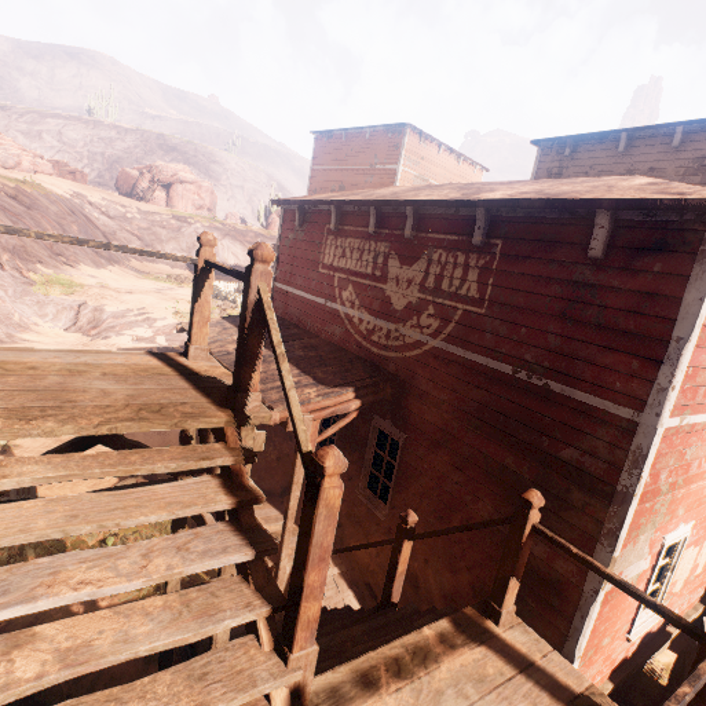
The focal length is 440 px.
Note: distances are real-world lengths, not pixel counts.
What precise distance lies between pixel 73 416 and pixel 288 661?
6.12ft

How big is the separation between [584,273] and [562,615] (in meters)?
4.06

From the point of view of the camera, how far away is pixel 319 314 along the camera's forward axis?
10094mm

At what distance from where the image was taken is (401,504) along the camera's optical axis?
7485 millimetres

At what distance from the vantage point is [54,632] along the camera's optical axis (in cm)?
217

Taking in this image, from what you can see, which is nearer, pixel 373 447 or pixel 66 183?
pixel 373 447

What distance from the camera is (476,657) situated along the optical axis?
3.13m

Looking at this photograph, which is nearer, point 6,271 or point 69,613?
point 69,613

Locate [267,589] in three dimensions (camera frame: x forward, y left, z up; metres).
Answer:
(2.63, 0.51, -1.43)

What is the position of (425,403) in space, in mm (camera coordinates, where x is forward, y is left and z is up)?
(7089, -1209, -837)

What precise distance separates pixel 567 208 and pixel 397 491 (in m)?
5.14

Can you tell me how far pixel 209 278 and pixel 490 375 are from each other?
12.6ft

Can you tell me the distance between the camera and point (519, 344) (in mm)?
5653

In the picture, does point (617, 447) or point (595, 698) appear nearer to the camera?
point (595, 698)

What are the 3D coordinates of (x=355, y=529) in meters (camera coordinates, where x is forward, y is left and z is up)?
(8.53, -0.08, -3.47)

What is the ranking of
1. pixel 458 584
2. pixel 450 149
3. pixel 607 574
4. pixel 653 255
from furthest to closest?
1. pixel 450 149
2. pixel 458 584
3. pixel 653 255
4. pixel 607 574

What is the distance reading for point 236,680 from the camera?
2.26 metres

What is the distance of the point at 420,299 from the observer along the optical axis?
24.0 feet

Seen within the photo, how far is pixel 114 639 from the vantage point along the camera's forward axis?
218cm

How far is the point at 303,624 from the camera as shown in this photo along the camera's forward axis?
237cm

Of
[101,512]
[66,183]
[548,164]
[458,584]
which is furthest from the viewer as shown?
[66,183]

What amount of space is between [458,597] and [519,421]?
9.53ft

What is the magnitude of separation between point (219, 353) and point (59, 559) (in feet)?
22.5
